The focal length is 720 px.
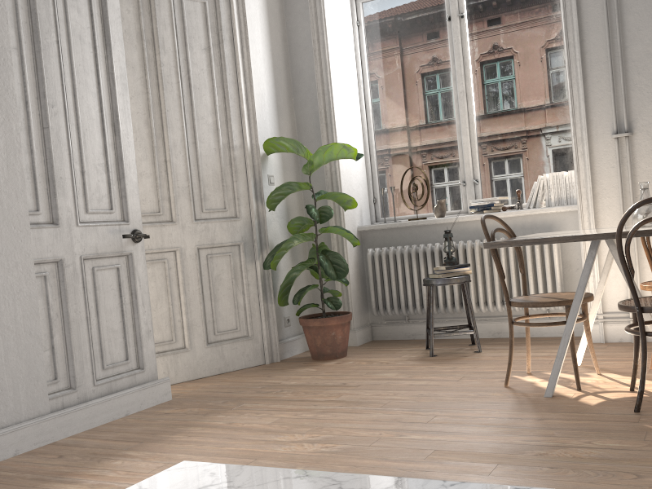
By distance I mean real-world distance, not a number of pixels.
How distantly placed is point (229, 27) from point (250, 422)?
116 inches

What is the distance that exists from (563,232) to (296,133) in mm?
2616

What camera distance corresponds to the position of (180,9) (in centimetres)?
502

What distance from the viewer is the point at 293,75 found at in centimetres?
584

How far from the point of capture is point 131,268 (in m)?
4.22

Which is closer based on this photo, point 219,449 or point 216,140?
point 219,449

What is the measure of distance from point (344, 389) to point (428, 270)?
5.37ft

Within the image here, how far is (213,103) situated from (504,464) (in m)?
3.44

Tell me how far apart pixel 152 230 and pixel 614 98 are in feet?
10.3

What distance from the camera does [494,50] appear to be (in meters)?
5.53

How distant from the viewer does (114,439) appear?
3.53 m

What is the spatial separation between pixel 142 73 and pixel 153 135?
0.41 meters

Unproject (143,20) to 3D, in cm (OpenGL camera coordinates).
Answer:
(-120, 147, -485)

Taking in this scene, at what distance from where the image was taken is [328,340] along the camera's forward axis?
16.8 feet

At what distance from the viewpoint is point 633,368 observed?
11.1ft

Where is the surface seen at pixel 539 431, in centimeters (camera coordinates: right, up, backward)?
(88, -77, -292)

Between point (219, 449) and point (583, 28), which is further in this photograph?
point (583, 28)

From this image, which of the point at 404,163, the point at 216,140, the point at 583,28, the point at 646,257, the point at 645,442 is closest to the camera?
the point at 645,442

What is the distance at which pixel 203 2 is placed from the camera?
5.13 meters

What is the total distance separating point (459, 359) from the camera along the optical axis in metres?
4.66

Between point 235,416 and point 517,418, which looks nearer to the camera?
point 517,418

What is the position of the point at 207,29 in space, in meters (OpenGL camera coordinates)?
(-0.83, 1.50, -5.13)

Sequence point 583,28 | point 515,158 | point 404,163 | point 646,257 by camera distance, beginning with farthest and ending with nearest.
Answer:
point 404,163 → point 515,158 → point 583,28 → point 646,257
